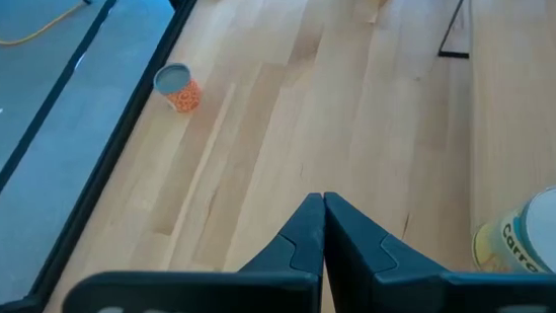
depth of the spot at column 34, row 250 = 1506 millimetres
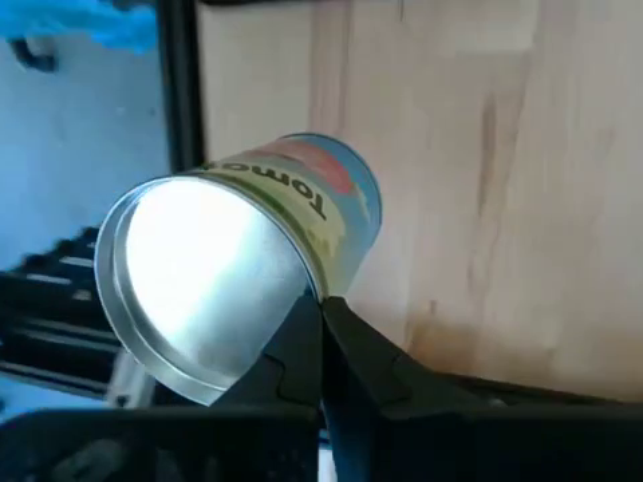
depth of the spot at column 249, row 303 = 124 millimetres
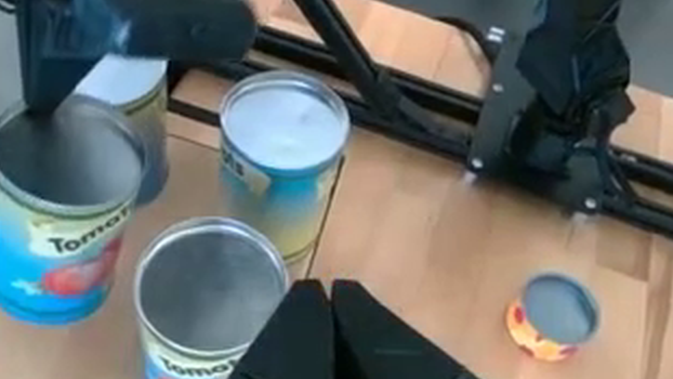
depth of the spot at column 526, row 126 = 665 millimetres
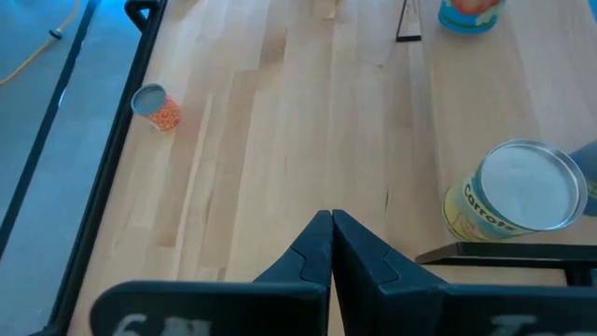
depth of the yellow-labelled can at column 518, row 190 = 216 millimetres
